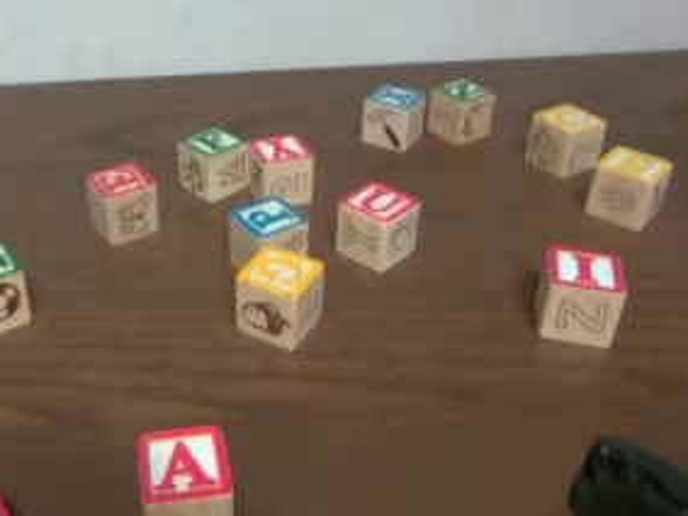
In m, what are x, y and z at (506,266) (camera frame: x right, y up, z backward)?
(0.079, -0.003, -0.424)

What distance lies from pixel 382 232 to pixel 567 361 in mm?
99

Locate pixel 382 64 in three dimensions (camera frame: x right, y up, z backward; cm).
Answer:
(2.8, 15.3, -63.7)

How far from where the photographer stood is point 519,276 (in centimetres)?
41.9

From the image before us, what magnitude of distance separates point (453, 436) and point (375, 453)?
0.033m

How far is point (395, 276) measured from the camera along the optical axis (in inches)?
16.16

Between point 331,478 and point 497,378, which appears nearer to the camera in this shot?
point 331,478

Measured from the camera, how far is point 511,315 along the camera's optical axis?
39.3 centimetres

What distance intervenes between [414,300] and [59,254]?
184 mm

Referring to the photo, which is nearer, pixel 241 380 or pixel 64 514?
pixel 64 514

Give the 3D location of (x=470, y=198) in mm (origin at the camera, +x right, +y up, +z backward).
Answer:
(69, 35, -474)

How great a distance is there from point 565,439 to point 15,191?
0.322 meters

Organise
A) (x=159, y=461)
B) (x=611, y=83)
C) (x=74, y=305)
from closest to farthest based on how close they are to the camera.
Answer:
(x=159, y=461), (x=74, y=305), (x=611, y=83)

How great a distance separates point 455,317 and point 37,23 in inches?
15.05

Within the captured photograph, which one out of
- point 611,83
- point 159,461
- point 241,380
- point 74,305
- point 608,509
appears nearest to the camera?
point 608,509

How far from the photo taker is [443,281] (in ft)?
1.345

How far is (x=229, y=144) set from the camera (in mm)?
449

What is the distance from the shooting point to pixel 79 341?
351 mm

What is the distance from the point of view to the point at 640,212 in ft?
1.488

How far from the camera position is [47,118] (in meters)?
0.531

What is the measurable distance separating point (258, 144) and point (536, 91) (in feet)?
0.803

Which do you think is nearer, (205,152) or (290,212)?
(290,212)

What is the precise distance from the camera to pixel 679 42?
68.2cm
